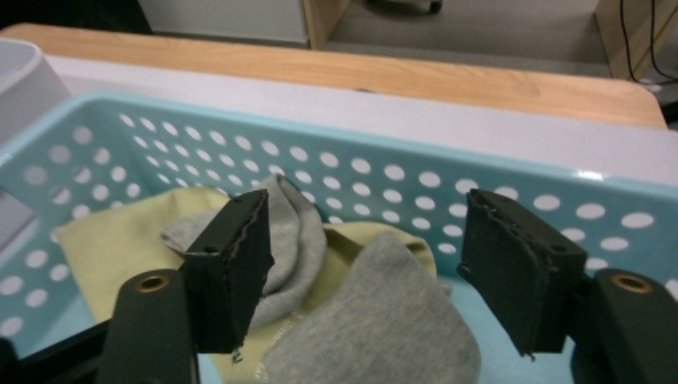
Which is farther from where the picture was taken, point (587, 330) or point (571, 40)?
point (571, 40)

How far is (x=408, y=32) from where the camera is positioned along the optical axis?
1.545 meters

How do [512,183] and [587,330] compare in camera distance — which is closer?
[587,330]

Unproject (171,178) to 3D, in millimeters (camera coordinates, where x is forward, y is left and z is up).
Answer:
(219, 105, 9)

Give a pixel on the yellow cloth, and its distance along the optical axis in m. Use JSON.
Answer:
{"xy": [120, 247], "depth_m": 0.183}

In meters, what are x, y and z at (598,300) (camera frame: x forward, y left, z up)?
(0.061, -0.046, -0.019)

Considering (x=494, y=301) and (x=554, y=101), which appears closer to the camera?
(x=494, y=301)

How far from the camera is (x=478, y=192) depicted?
0.096 metres

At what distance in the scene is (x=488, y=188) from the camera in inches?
5.43

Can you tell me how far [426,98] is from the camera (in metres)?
0.321

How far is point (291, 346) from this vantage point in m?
0.145

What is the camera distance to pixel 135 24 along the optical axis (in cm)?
140.5

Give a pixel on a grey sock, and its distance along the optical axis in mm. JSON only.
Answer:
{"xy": [376, 319], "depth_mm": 140}

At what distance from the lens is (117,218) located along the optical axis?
19.1 centimetres

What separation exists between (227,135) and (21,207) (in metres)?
0.112

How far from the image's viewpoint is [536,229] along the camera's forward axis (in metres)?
0.076

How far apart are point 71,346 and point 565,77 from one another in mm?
393

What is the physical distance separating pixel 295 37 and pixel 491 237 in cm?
151.0

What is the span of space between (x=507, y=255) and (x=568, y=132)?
226 millimetres
